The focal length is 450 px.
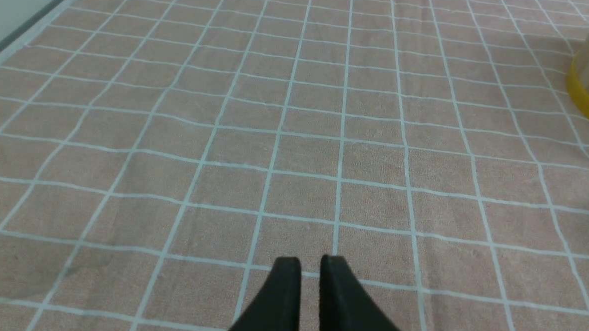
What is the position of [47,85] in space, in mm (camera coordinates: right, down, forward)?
(-201, -66, 371)

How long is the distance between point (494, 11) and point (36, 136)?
0.520 meters

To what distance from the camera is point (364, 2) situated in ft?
1.803

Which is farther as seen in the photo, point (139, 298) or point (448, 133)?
point (448, 133)

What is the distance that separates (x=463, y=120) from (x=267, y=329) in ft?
1.128

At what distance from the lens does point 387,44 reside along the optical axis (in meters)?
0.473

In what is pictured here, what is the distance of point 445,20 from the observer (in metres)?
0.530

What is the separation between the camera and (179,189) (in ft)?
0.966

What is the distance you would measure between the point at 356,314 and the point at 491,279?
8.14 inches

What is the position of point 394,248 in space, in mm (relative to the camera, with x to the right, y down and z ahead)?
(61, 50, 272)

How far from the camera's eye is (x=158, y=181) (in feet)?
0.978

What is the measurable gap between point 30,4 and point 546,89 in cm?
51.9

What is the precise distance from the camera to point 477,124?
38.2 centimetres

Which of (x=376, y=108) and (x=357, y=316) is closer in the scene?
(x=357, y=316)

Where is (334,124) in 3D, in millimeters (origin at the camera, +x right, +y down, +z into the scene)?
(32, -33, 363)

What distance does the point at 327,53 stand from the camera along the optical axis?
0.449 meters

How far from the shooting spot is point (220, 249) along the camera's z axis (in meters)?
0.261

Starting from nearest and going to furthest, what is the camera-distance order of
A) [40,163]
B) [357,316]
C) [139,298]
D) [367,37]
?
1. [357,316]
2. [139,298]
3. [40,163]
4. [367,37]

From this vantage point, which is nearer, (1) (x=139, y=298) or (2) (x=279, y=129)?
(1) (x=139, y=298)

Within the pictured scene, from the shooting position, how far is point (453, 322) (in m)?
0.238

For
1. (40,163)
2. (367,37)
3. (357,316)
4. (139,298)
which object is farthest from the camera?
(367,37)

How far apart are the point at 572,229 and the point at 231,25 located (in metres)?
0.359

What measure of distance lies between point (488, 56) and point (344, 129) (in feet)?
0.711
